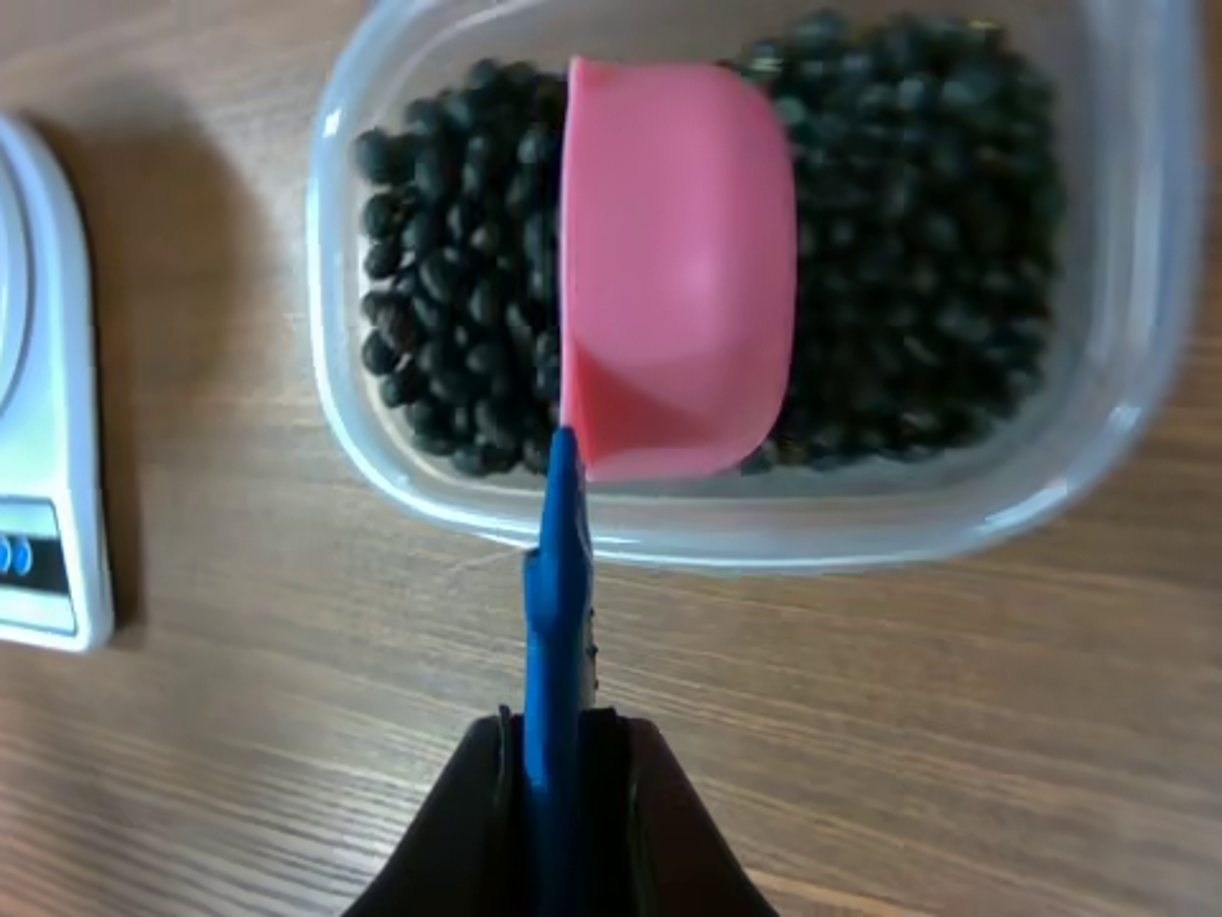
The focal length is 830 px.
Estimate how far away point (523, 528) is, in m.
0.167
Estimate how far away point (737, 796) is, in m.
0.225
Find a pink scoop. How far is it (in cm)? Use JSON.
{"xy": [675, 174], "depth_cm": 12.6}
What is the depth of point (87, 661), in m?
0.344
